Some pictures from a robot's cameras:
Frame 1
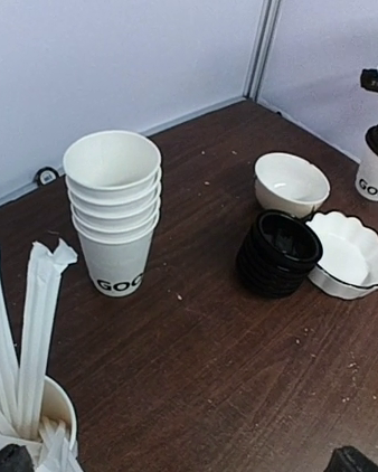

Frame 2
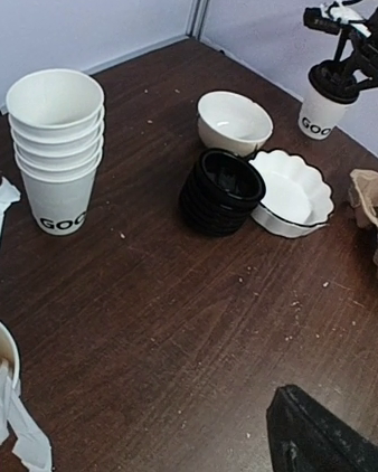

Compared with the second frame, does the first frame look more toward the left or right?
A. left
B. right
A
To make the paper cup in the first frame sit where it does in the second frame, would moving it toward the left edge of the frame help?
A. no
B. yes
B
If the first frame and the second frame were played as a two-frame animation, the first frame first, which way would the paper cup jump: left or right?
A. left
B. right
A
